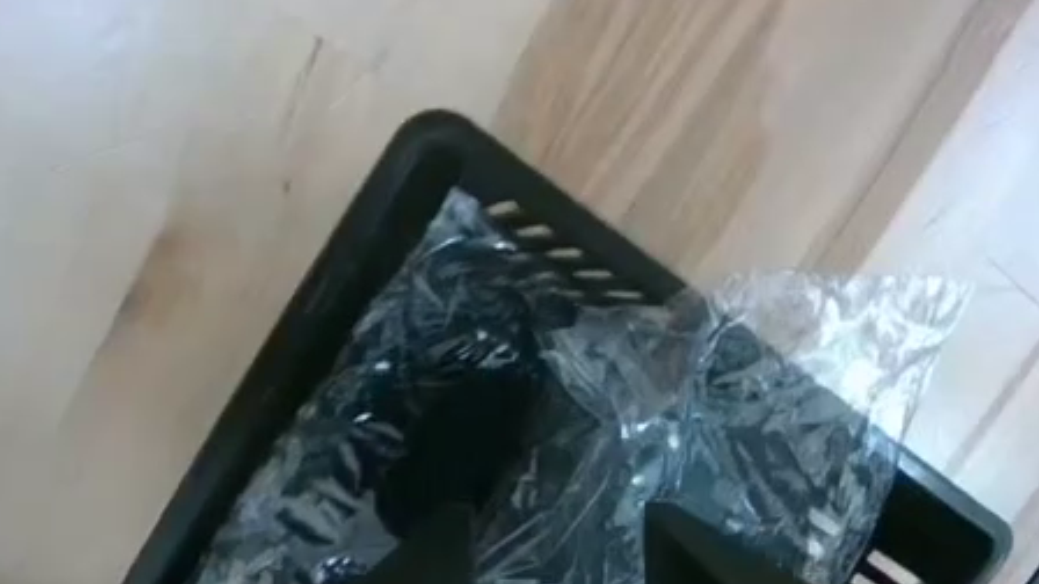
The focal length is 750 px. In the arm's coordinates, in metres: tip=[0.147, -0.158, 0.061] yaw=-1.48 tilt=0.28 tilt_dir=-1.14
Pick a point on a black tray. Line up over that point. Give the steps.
Black tray: at (942, 536)
Spot straight below the gripper: (462, 407)
Error right in the picture ~ 0.097 m
Error up in the picture ~ -0.025 m
Picture right, in the arm's axes = (cos(yaw), sin(yaw)) = (cos(-1.48), sin(-1.48)) = (0.091, -0.996)
Picture up, in the arm's axes = (-sin(yaw), cos(yaw)) = (0.996, 0.091)
Move = error right * picture right + error up * picture up = 0.097 * (0.091, -0.996) + (-0.025) * (0.996, 0.091) = (-0.016, -0.099) m
New position = tip + move = (0.147, -0.158) + (-0.016, -0.099) = (0.131, -0.257) m
Distance to move = sqrt((-0.016)**2 + (-0.099)**2) = 0.100 m
Lined up to begin with (within 0.02 m)? 0.100 >= 0.02, so no
